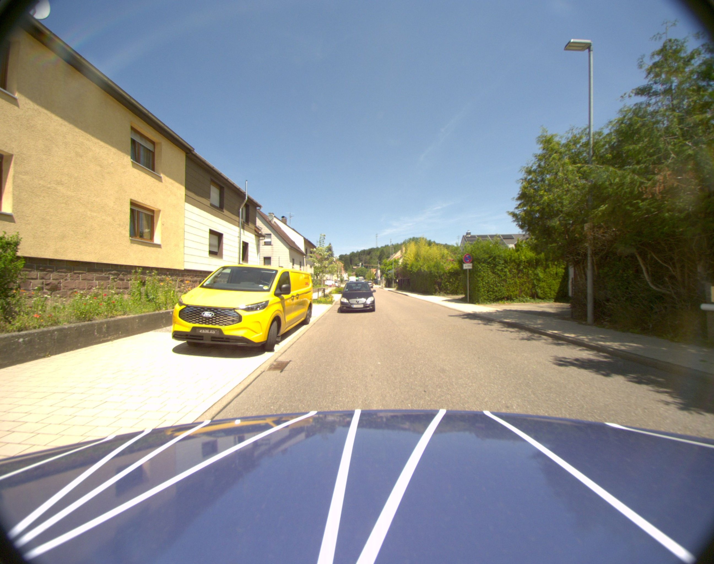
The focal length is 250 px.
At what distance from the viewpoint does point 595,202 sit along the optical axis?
613cm

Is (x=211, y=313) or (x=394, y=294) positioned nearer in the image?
(x=211, y=313)

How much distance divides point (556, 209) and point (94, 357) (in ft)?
39.2

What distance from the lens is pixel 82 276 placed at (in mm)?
7591

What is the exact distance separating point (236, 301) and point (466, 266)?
44.8 feet

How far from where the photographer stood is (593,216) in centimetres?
613

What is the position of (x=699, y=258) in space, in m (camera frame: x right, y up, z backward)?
(6.94, 0.53, -5.10)

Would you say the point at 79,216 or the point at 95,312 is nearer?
the point at 95,312

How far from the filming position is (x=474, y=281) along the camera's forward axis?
14518mm

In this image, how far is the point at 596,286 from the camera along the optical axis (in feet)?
23.6

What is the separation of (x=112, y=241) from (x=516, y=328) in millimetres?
13475

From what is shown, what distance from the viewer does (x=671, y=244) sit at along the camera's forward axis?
204 inches

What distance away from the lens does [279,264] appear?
30008 mm

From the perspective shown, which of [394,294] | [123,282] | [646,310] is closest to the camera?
[646,310]

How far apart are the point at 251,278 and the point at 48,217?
216 inches

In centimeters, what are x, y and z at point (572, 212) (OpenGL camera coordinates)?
(593, 201, -695)

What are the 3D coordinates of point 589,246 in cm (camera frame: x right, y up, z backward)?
(613, 100, -664)

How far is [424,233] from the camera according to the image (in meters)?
30.8

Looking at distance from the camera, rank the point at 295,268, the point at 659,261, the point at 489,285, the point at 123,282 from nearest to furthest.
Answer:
1. the point at 659,261
2. the point at 123,282
3. the point at 489,285
4. the point at 295,268

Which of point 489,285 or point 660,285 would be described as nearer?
point 660,285

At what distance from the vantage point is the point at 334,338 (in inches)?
300

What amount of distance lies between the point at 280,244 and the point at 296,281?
24194 millimetres

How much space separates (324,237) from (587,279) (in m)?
14.4
